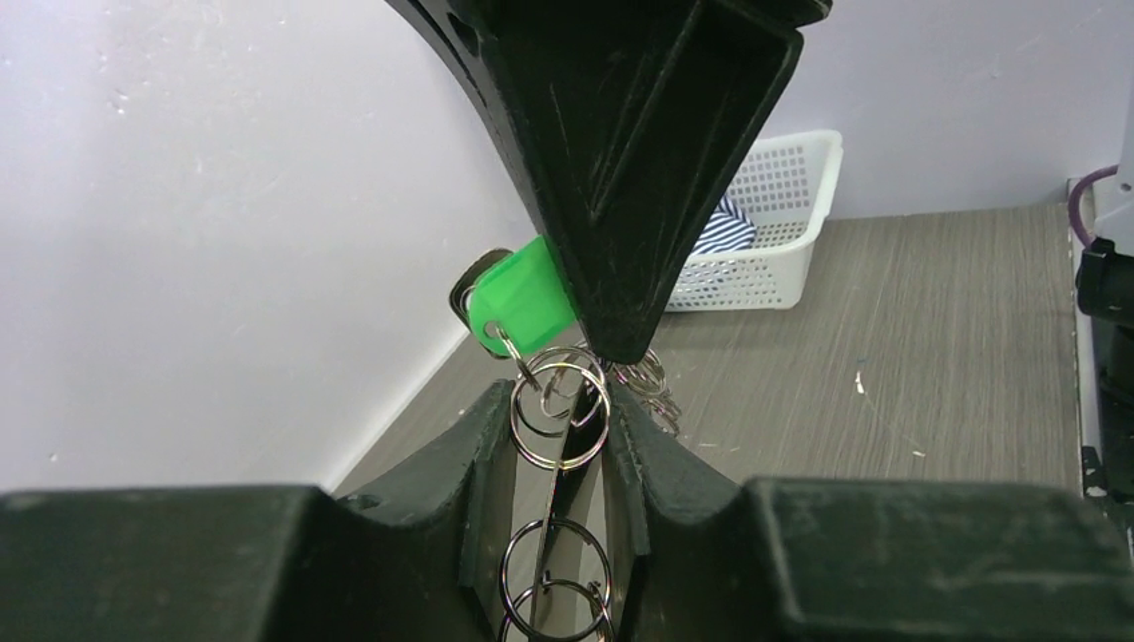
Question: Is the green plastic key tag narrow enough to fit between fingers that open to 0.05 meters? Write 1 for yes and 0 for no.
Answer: 1

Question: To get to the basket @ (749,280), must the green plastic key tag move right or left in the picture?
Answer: Right

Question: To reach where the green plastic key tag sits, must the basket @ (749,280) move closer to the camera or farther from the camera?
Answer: Closer

